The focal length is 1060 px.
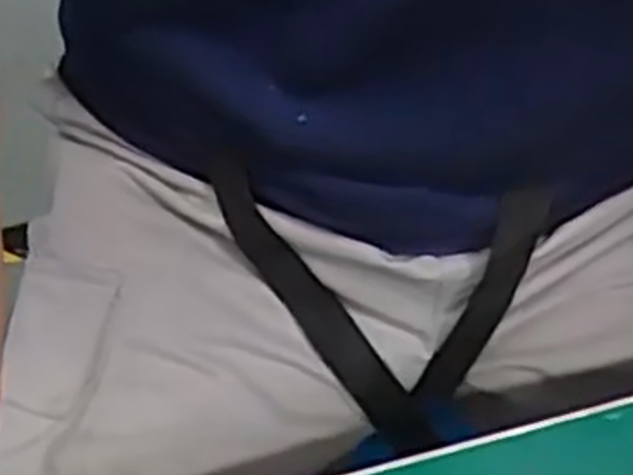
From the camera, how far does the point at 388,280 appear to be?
1.651 ft

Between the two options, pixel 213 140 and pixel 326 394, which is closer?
pixel 213 140

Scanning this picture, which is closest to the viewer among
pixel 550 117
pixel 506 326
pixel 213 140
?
pixel 550 117

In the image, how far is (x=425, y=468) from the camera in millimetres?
291

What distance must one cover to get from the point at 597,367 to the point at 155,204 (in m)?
0.228

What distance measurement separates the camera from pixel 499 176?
17.81 inches

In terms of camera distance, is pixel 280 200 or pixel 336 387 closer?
pixel 280 200

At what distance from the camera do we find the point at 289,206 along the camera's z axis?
1.564ft

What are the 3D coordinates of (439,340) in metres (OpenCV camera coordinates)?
(0.062, 0.052, 0.539)

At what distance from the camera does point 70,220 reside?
52.1 cm

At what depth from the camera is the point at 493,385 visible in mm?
553

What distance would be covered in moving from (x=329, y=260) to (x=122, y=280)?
97 millimetres

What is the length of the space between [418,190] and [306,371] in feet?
0.386

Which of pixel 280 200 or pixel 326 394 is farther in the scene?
pixel 326 394

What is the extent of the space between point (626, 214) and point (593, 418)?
24.1cm

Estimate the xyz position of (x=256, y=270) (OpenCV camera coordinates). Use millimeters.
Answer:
(-29, 16, 518)

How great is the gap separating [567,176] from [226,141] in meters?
0.148

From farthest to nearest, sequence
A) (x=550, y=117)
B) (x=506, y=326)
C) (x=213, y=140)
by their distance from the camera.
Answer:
(x=506, y=326) → (x=213, y=140) → (x=550, y=117)

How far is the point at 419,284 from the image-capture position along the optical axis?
19.74 inches

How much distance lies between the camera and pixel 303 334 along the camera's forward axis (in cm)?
52.5

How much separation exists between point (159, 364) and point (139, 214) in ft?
0.243

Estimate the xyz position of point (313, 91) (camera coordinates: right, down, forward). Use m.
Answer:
(-0.001, -0.059, 0.427)

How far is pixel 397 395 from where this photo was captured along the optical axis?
55.8 cm
